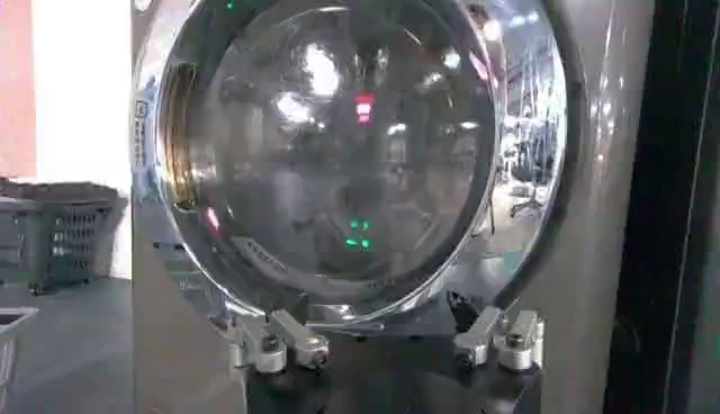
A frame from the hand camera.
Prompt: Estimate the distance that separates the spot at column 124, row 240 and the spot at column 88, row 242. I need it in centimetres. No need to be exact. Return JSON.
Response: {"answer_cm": 11}

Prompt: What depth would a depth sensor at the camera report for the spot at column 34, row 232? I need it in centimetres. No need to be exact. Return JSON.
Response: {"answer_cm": 125}

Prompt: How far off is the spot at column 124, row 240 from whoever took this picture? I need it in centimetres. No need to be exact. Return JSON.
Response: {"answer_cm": 144}

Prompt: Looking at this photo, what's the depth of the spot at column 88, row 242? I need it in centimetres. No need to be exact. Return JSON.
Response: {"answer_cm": 136}

